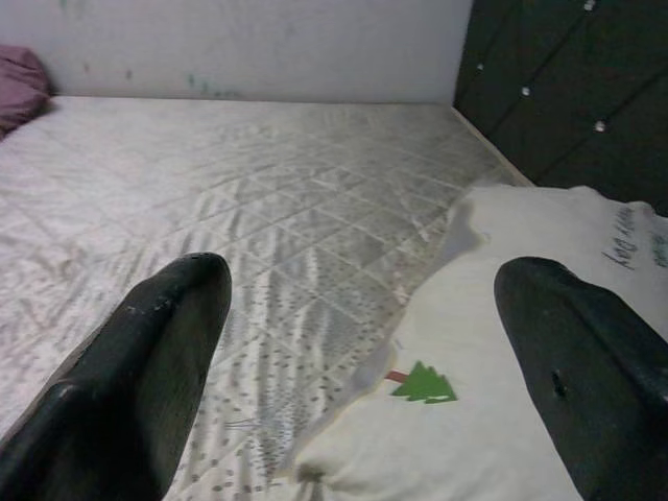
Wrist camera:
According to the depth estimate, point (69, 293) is 59.2 cm from the camera.
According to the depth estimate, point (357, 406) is 33.9 cm from the camera.
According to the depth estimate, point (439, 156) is 104.1 cm from the camera.
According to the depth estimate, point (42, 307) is 56.9 cm from the camera.
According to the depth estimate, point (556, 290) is 7.9 cm from the camera.
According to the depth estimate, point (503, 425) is 30.4 cm from the camera.
